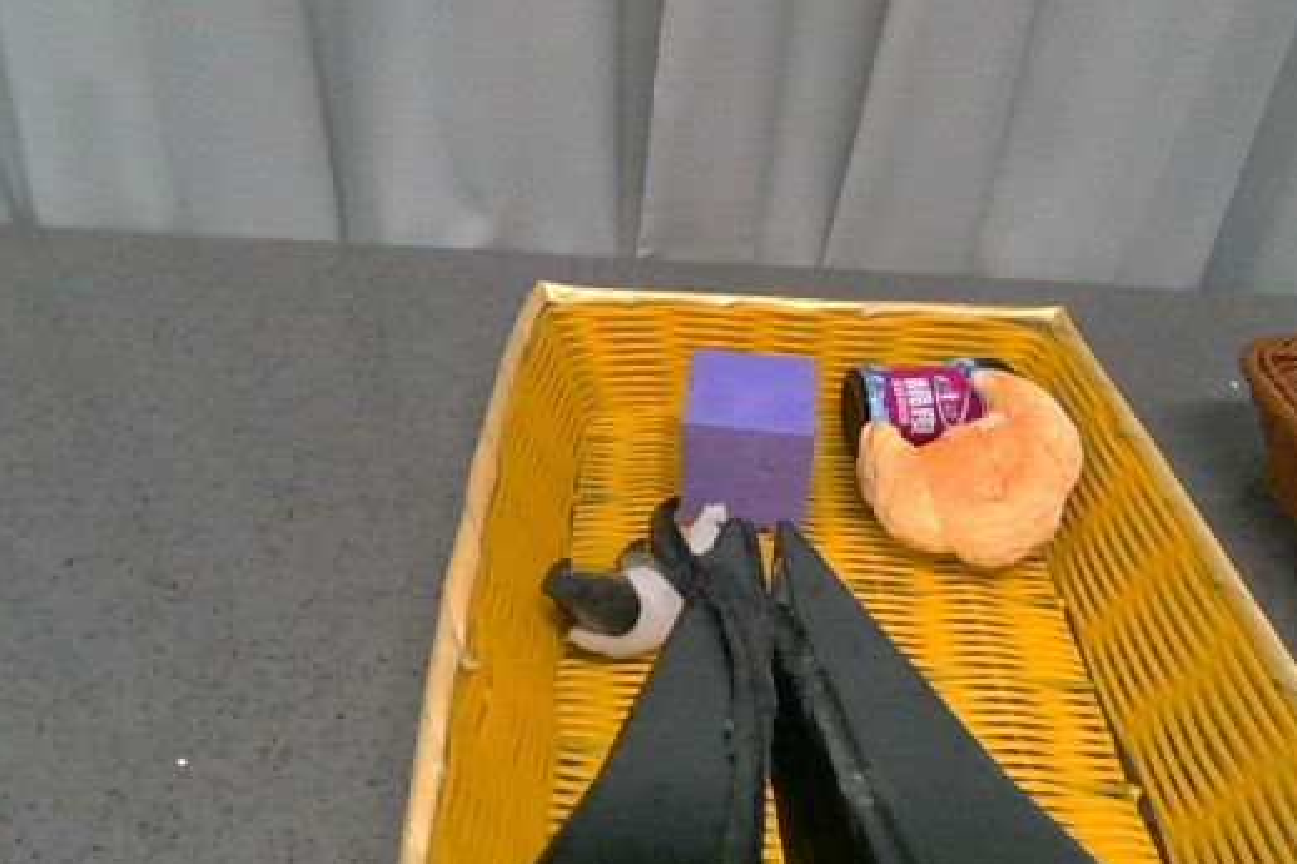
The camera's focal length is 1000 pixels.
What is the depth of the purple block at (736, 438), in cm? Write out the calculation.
True size ≈ 5.4 cm
Opposite edges: (683, 434), (813, 445)
Size in the image = √((813 - 683)² + (445 - 434)²) = 130 px
Depth = focal length · true size / size in the image = 1000 · 5.4 / 130 = 41.5 cm
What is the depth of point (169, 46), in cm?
58.2
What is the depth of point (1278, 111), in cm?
63.3
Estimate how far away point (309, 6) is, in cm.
58.2
